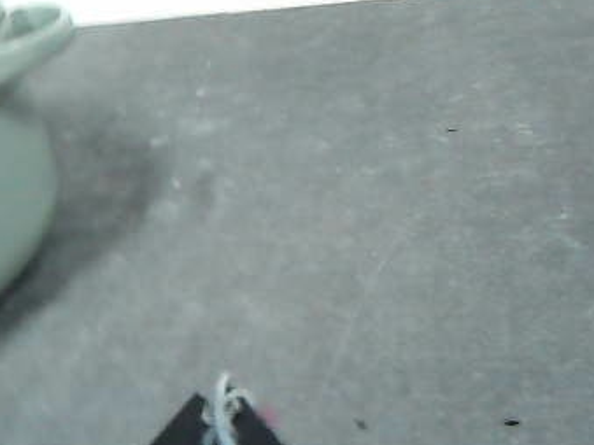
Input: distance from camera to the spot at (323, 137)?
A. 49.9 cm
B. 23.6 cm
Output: A
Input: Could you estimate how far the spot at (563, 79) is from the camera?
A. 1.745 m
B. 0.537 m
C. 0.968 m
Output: B
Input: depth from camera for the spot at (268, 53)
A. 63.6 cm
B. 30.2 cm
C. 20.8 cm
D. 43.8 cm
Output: A
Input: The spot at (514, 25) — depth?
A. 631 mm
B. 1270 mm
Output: A
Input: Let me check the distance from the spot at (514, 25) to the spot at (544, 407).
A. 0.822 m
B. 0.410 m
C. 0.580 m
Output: B
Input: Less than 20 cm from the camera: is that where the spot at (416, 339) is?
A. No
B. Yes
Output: A
